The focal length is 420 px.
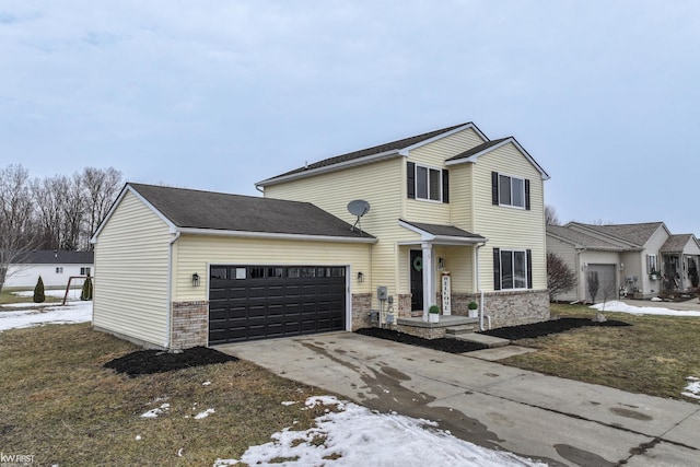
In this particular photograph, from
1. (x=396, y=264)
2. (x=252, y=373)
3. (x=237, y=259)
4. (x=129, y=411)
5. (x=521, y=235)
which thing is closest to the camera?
(x=129, y=411)

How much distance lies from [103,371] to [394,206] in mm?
8758

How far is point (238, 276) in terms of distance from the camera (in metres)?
11.0

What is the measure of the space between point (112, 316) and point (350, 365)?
8275 millimetres

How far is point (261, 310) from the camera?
37.1 feet

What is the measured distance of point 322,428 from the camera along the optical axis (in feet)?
17.5

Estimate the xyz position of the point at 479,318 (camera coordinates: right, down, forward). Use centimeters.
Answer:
(412, 271, 1335)

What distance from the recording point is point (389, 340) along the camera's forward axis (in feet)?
38.3

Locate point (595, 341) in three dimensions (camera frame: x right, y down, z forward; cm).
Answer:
(695, 306, 1188)

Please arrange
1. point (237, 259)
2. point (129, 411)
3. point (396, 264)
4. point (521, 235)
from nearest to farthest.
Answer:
point (129, 411), point (237, 259), point (396, 264), point (521, 235)

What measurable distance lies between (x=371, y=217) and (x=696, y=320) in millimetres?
13480

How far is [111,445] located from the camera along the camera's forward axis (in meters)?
5.03

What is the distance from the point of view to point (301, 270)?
12.2 meters

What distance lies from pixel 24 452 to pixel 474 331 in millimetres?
11091

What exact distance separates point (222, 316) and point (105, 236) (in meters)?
5.90

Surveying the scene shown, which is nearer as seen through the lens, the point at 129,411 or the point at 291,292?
the point at 129,411

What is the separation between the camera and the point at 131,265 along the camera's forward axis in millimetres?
11766

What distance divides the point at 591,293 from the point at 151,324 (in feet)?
71.0

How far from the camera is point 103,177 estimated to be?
4847 centimetres

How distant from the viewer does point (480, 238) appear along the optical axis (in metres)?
13.2

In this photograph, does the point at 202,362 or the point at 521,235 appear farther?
the point at 521,235

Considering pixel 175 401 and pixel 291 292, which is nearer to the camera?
pixel 175 401

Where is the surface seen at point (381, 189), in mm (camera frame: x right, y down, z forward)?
(1019, -1430, 13719)
